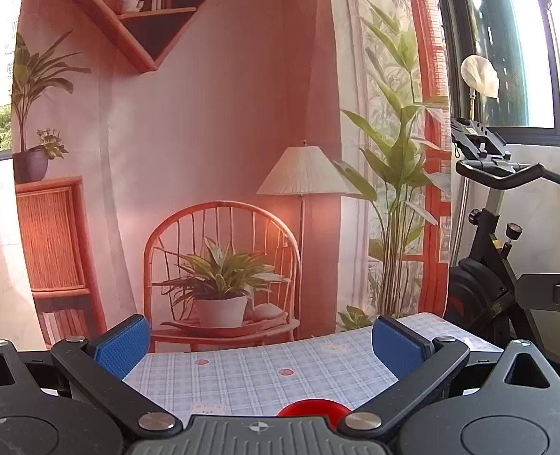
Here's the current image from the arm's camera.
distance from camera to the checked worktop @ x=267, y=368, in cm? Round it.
69
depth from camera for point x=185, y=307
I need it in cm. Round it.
89
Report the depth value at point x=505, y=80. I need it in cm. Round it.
123
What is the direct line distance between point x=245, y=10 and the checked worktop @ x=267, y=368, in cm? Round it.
85
